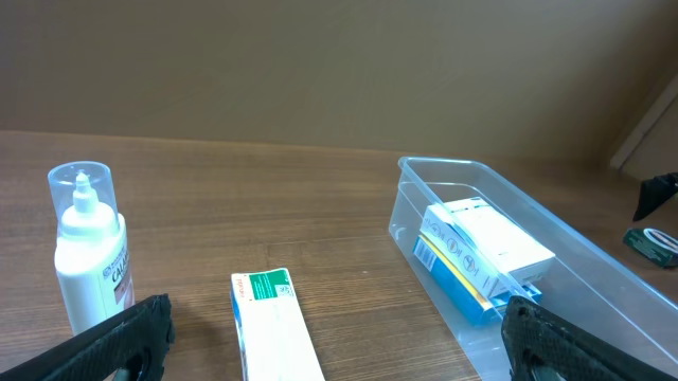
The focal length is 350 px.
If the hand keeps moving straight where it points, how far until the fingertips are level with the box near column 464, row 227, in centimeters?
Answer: 20.4 cm forward.
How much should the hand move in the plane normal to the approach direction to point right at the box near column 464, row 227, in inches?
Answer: It's 4.6 in right and 3.9 in down.
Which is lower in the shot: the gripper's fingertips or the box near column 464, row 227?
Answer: In the shot, the gripper's fingertips appear lower than the box near column 464, row 227.
